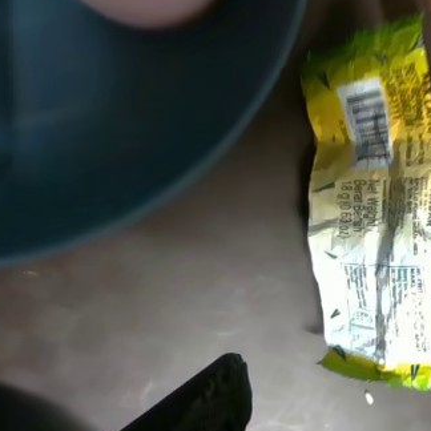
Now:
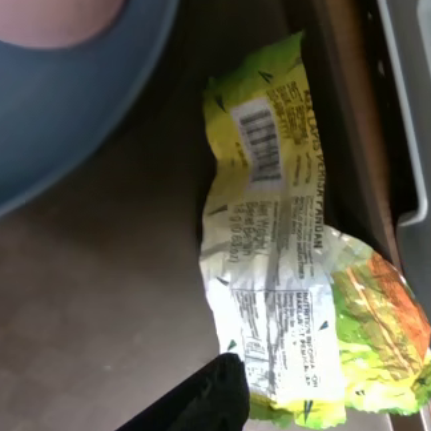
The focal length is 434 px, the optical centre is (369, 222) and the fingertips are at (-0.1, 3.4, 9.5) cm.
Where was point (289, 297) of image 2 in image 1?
[403, 272]
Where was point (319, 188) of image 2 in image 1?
out of view
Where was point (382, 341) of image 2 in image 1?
out of view
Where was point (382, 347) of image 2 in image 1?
out of view
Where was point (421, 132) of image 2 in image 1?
out of view
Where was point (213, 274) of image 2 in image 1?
[321, 248]
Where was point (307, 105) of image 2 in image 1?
[425, 88]
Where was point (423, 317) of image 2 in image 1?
out of view
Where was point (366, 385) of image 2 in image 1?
out of view
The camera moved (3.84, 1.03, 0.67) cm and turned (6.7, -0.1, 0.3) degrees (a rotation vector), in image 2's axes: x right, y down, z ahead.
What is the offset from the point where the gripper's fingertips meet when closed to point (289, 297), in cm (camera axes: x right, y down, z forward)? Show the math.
In image 1: (403, 272)
Lens distortion: small
With the camera's turn undone = (403, 272) rotated by (-6.7, 0.1, -0.3) degrees = (405, 324)
Shift in x = 405 − 289 = 116 px
Pixels from centre = 405 − 369 = 36 px
Depth = (focal length × move right − pixels from centre × move ahead) ÷ shift = (434 × 3.84 − 36 × 0.67) ÷ 116 = (1666.56 − 24.12) ÷ 116 = 1642.44 ÷ 116 = 14.2 cm
Right of the camera = (x − centre x) × depth ÷ focal length = (289 − 369) × 14.2 ÷ 434 = -2.6 cm
Down from the camera = (y − centre y) × depth ÷ focal length = (297 − 222) × 14.2 ÷ 434 = 2.5 cm
From the fingertips = (right, down, depth) − fingertips = (-2.6, 2.5, 14.2) − (-0.1, 3.4, 9.5) = (-2.5, -0.9, 4.7) cm
Between the fingers? no
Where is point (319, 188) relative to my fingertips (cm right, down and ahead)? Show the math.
In image 1: out of view, so can't triangulate
Estimated depth ≈ 14.2 cm
Right of the camera = (x − centre x) × depth ÷ focal length = (319 − 369) × 14.2 ÷ 434 = -1.6 cm
Down from the camera = (y − centre y) × depth ÷ focal length = (188 − 222) × 14.2 ÷ 434 = -1.1 cm
From the fingertips = (right, down, depth) − fingertips = (-1.6, -1.1, 14.2) − (-0.1, 3.4, 9.5) = (-1.5, -4.5, 4.7) cm
Between the fingers? no
